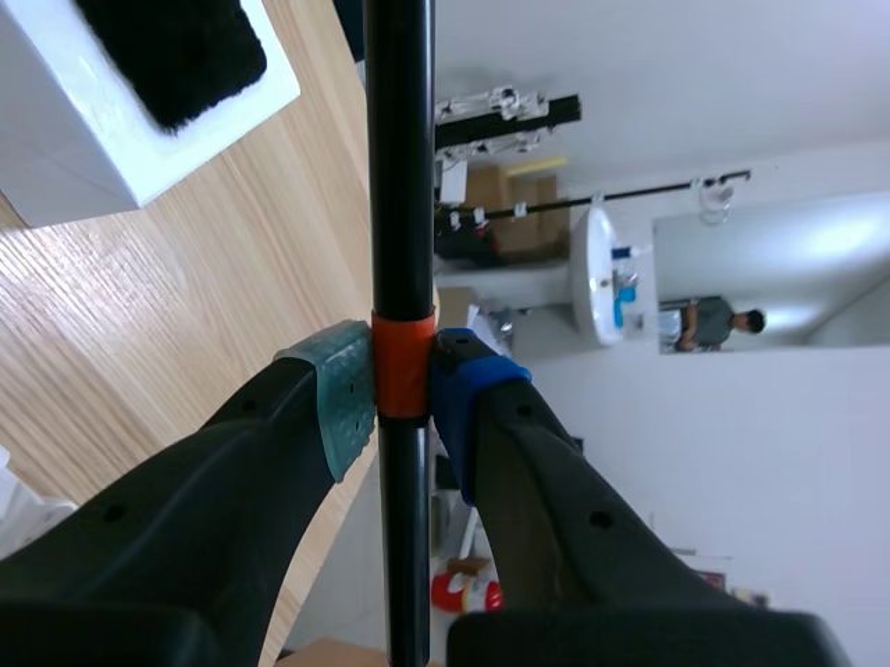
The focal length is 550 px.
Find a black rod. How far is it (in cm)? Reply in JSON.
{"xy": [401, 167], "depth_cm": 9.4}
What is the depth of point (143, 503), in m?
0.062
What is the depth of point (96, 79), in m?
0.221
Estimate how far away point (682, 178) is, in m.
2.256
